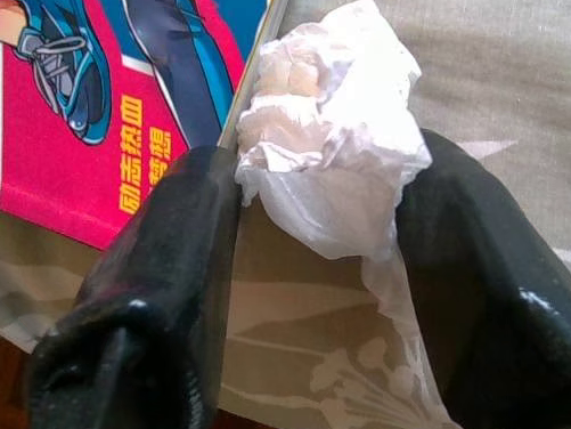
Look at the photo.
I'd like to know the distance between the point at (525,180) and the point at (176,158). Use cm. Approximately 8 cm.
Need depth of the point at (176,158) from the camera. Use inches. Approximately 4 in.
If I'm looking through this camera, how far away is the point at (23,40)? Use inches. Approximately 4 in.
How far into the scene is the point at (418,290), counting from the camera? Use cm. Approximately 8 cm.
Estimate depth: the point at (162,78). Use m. Approximately 0.10 m.
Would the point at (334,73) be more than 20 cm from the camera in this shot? No.
